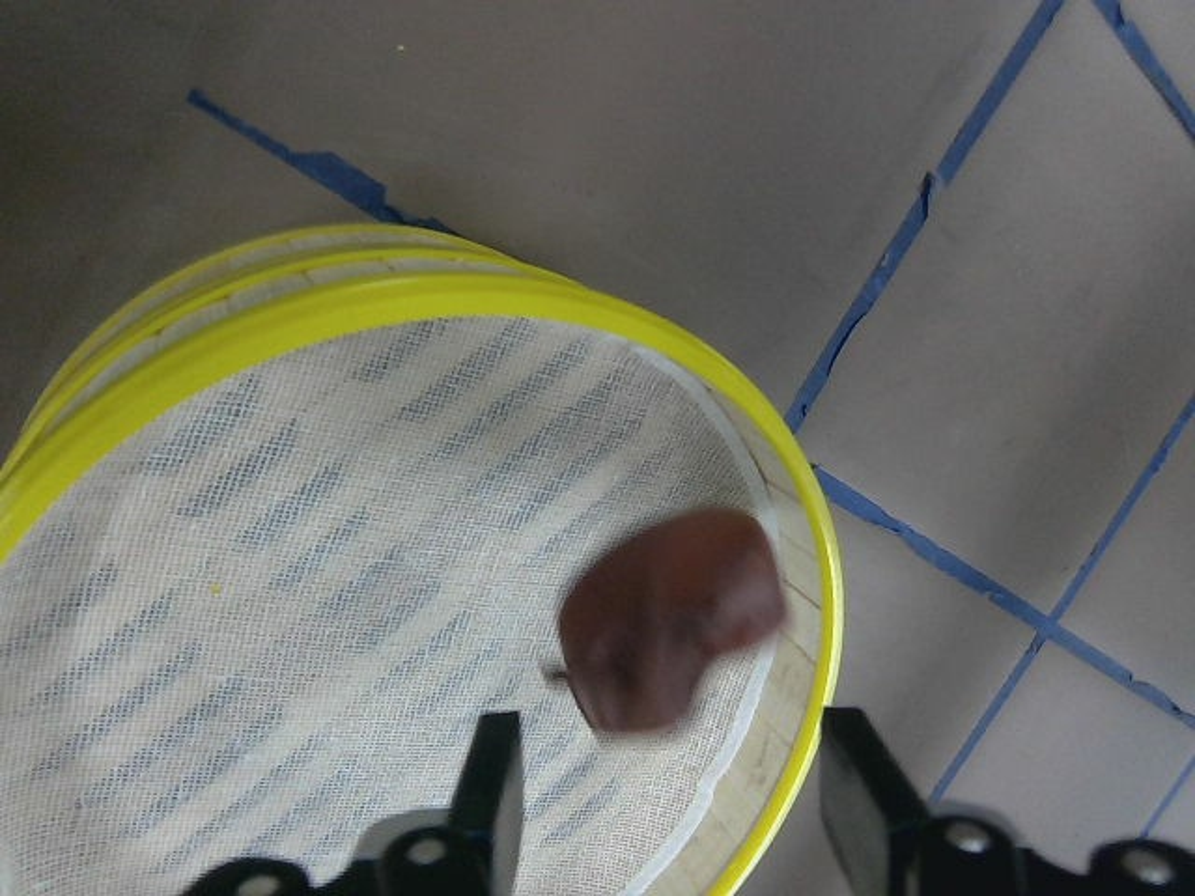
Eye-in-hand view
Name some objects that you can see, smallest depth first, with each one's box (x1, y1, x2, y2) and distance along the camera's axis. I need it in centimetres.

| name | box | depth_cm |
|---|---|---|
| round yellow-rimmed basket | [0, 226, 842, 894] | 21.3 |
| white mesh cloth | [0, 317, 769, 896] | 22.5 |

